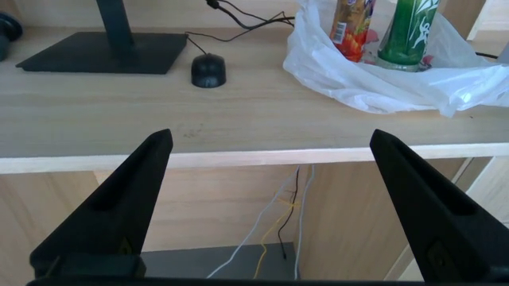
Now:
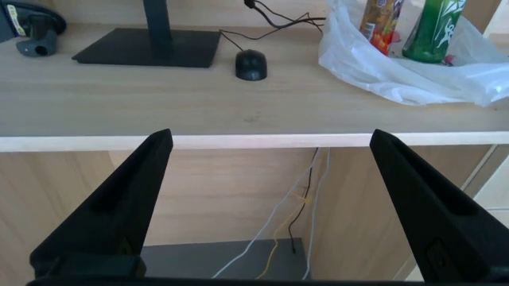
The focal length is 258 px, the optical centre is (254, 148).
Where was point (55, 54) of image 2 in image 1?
[4, 61]
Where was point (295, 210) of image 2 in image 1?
[283, 214]
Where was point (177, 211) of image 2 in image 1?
[162, 217]
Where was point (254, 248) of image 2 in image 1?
[242, 253]
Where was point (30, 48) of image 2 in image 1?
out of view
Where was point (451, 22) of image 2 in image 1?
[426, 21]
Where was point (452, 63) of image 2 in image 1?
[430, 65]
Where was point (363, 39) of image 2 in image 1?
[327, 40]
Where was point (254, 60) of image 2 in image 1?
[211, 65]
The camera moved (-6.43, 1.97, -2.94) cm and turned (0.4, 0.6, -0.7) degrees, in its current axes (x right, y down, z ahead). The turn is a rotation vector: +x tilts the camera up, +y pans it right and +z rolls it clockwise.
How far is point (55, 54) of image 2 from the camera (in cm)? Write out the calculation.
In image 1: (4, 61)
Lens distortion: small
Without the rotation = (4, 61) rotated by (-0.4, -0.6, 0.7) degrees = (0, 59)
Shift in x = 0 - 55 = -55 px
Pixels from centre = 0 - 254 = -254 px
Depth = (focal length × move right - pixels from centre × move ahead) / shift = (258 × (-6.43) - (-254) × (-2.94)) / (-55) = (-1658.94 - 746.76) / (-55) = -2405.7 / (-55) = 43.7 cm
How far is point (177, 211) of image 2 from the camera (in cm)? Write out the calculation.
In image 1: (162, 217)
Lens distortion: small
Without the rotation = (162, 217) rotated by (-0.4, -0.6, 0.7) degrees = (158, 218)
Shift in x = 158 - 177 = -19 px
Pixels from centre = 158 - 254 = -96 px
Depth = (focal length × move right - pixels from centre × move ahead) / shift = (258 × (-6.43) - (-96) × (-2.94)) / (-19) = (-1658.94 - 282.24) / (-19) = -1941.18 / (-19) = 102.2 cm
